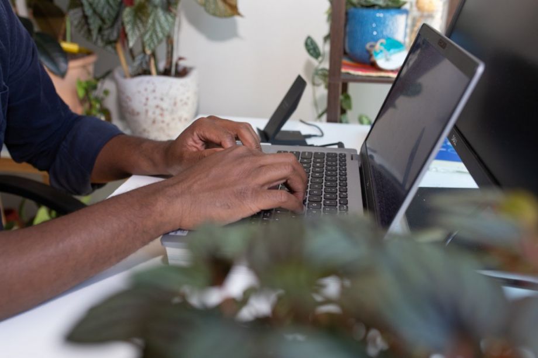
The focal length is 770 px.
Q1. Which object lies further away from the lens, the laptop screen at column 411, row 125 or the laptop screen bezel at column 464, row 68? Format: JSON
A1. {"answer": "laptop screen"}

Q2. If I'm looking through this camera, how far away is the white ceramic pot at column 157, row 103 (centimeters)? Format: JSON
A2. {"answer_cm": 180.6}

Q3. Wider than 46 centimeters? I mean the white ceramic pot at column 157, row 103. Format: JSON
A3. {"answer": false}

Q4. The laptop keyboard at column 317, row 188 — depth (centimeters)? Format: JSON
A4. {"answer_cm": 100.3}

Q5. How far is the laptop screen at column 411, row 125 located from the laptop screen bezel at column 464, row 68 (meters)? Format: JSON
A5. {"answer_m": 0.137}

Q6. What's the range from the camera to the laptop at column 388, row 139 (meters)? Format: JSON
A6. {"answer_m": 0.988}

